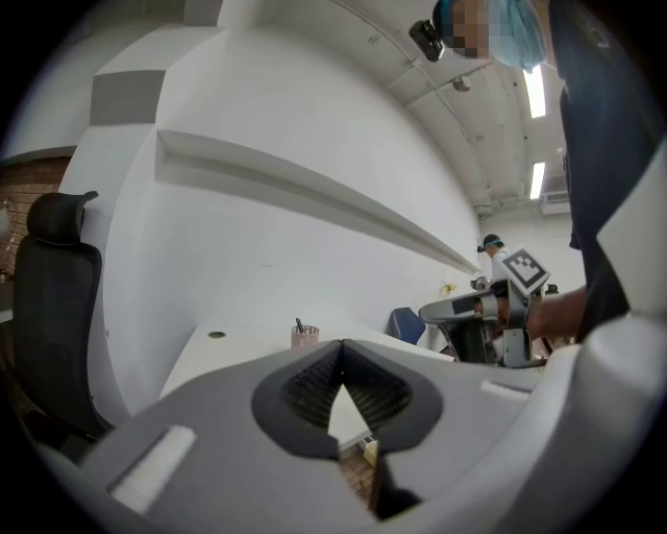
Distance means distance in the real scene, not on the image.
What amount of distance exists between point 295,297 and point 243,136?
746 mm

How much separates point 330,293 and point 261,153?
750mm

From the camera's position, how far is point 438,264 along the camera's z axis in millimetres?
1739

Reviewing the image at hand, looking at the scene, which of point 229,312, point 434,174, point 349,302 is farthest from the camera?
point 434,174

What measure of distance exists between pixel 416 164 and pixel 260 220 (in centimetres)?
148.6

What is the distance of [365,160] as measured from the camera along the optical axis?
0.837m

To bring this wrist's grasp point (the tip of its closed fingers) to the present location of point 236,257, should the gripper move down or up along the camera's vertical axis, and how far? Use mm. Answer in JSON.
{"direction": "up", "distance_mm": 87}

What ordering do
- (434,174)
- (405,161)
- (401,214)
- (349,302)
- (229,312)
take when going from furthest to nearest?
1. (434,174)
2. (405,161)
3. (401,214)
4. (349,302)
5. (229,312)

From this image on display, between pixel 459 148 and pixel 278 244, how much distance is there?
3068 millimetres

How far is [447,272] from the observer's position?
1.945 m

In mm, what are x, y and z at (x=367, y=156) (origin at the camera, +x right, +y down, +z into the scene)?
(197, -669, 851)

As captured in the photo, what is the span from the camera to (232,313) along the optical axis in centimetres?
58.2

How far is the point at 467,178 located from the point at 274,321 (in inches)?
157.03

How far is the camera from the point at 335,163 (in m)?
0.706

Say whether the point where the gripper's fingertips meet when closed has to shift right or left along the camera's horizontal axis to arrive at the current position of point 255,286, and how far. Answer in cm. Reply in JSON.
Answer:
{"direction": "left", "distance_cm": 35.8}

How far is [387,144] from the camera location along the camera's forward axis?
39.58 inches

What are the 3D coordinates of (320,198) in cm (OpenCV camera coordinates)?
(-8.4, -37.4, 84.5)

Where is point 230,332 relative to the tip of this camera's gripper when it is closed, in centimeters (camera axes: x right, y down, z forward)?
(-42.3, 21.4, 41.9)

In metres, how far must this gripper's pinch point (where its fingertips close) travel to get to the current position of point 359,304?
0.900

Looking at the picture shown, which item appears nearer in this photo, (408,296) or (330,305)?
(330,305)

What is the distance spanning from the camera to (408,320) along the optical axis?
1.193m

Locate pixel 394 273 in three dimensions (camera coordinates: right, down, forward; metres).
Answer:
(0.466, 0.071, 1.196)

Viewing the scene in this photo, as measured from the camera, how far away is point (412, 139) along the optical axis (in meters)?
1.304

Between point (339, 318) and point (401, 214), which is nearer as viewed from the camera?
point (339, 318)

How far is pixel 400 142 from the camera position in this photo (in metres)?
1.141

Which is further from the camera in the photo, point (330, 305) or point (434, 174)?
point (434, 174)

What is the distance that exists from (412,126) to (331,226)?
1.744 meters
